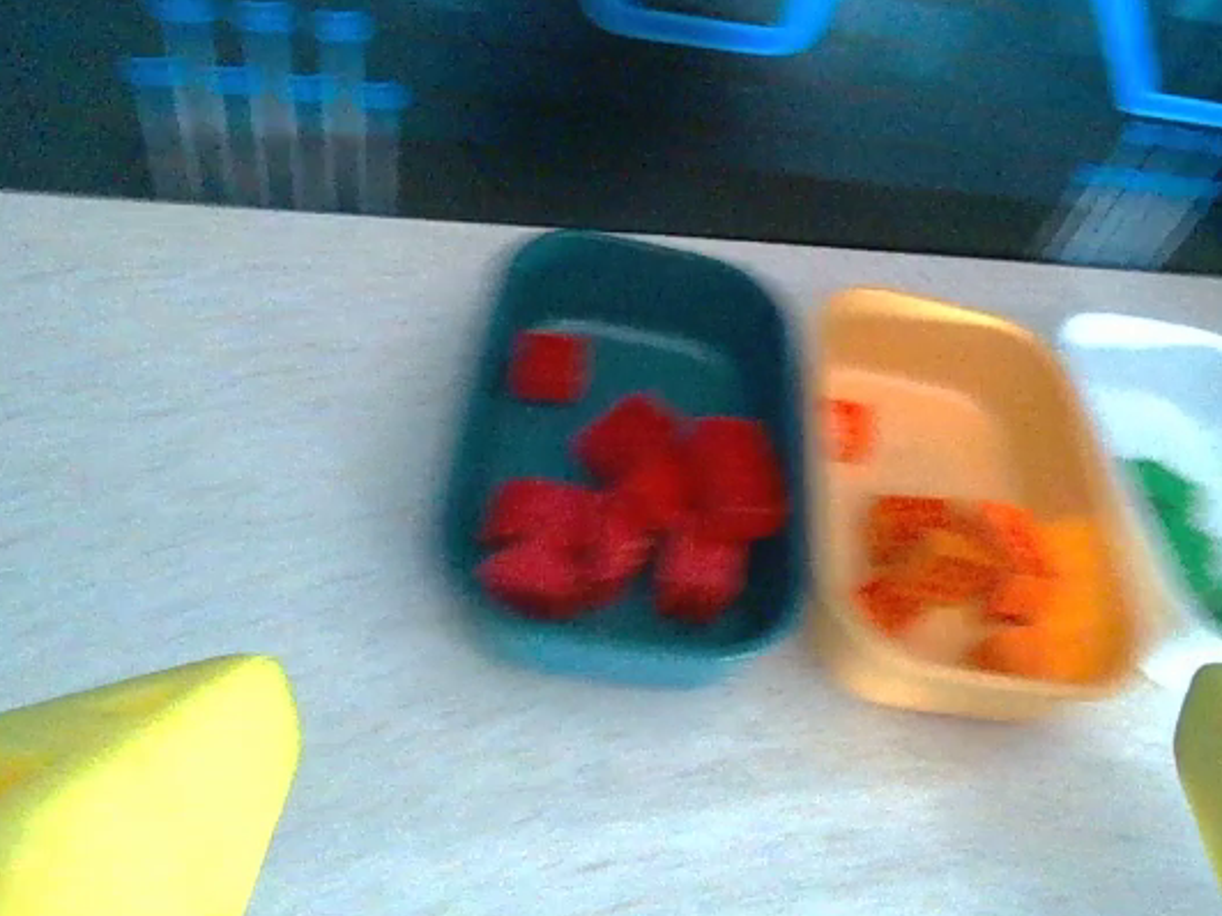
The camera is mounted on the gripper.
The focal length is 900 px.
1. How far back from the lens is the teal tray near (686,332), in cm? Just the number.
54.2
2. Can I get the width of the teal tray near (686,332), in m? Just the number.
0.165
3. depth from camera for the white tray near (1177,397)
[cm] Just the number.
62.8
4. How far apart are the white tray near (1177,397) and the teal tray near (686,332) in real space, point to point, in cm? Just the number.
35.5
